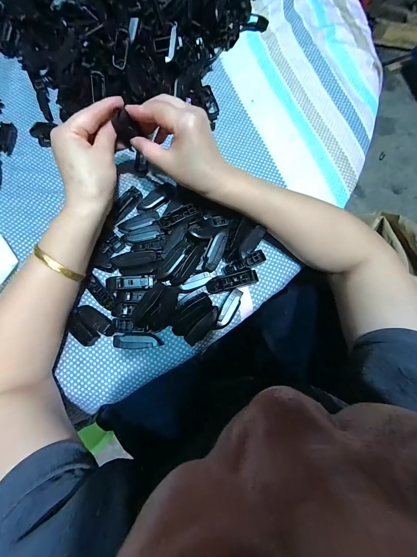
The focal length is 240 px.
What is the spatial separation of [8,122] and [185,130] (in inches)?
11.89

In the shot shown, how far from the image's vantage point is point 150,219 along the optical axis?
0.32 metres

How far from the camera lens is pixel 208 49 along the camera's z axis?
395 mm

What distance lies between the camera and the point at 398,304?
24.7 cm

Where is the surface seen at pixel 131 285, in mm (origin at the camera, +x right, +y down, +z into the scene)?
(-90, 8, 283)

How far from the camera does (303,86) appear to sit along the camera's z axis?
403 millimetres

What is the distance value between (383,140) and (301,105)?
162.6 centimetres

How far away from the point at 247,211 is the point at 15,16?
0.48 metres

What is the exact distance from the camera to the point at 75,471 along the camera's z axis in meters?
0.20

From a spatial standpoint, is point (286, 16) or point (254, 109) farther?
point (286, 16)

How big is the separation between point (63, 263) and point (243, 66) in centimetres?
43.1

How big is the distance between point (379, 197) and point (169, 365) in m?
1.48

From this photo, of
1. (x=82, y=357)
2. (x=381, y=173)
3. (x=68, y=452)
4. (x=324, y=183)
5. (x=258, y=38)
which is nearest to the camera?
(x=68, y=452)

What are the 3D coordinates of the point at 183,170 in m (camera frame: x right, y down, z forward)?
(-0.027, -0.116, 0.261)

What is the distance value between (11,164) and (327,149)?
1.536 ft

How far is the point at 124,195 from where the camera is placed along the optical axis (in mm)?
328

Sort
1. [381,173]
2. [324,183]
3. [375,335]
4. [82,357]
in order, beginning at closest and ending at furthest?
[375,335] < [82,357] < [324,183] < [381,173]

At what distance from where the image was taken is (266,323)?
0.45 meters

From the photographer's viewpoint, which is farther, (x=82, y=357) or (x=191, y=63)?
(x=191, y=63)

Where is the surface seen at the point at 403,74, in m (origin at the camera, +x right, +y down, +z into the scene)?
(1.232, -1.291, 1.535)

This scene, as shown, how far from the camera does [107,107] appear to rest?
0.823 feet

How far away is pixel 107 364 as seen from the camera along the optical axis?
0.29m

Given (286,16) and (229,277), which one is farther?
(286,16)
